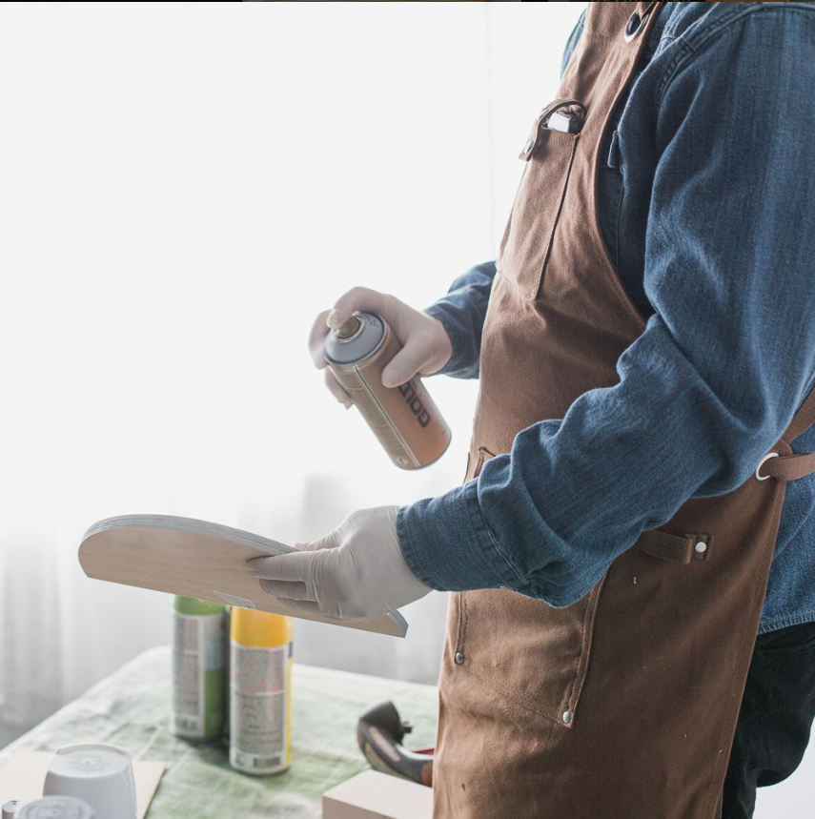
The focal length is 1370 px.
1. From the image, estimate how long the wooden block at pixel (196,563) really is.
0.31 metres
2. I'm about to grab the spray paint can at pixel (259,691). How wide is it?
0.07 metres
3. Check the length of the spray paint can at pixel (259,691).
0.21 metres
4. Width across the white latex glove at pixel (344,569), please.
0.09 metres
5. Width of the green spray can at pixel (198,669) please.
0.07 metres
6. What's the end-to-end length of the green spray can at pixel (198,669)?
0.18 metres
